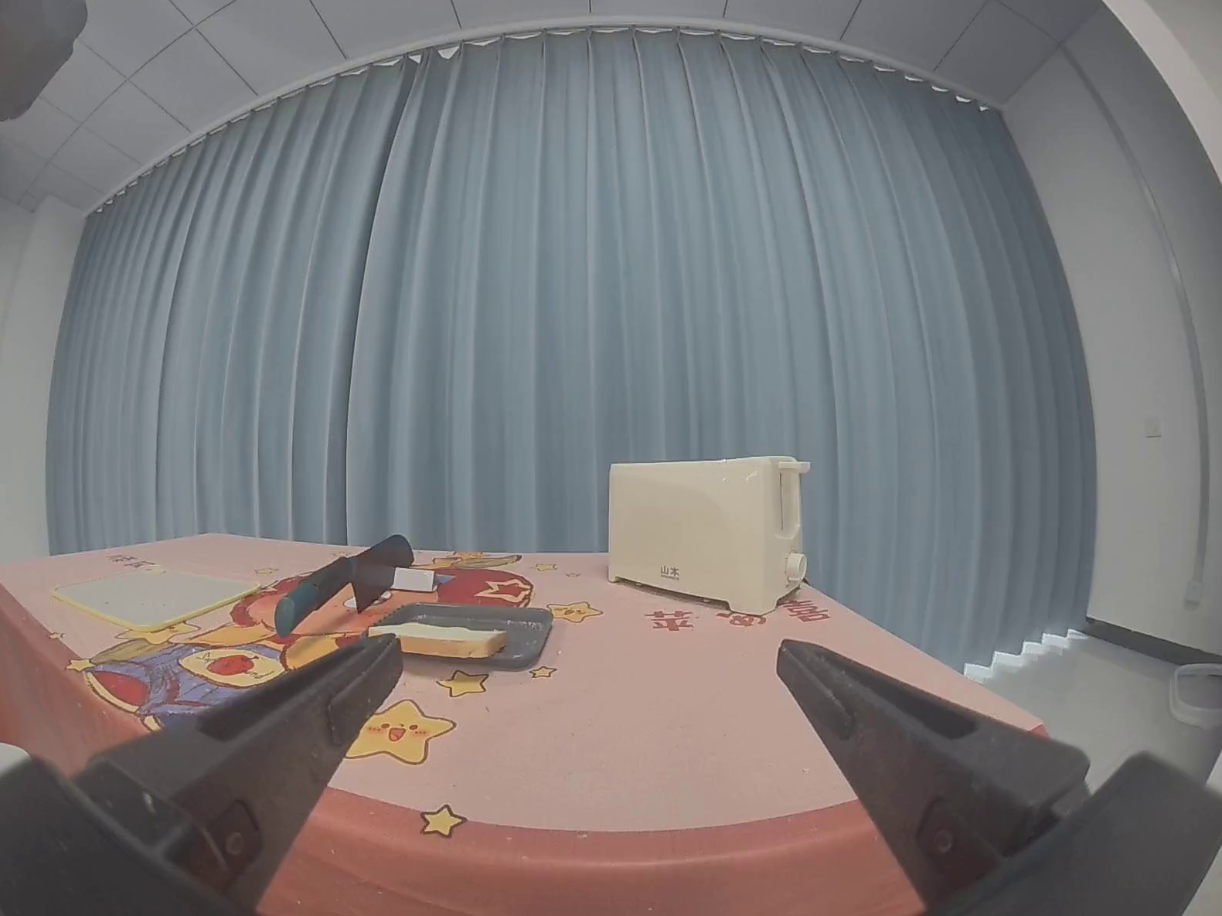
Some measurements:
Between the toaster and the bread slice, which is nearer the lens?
The bread slice.
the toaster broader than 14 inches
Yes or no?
No.
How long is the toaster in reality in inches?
About 9.2 inches.
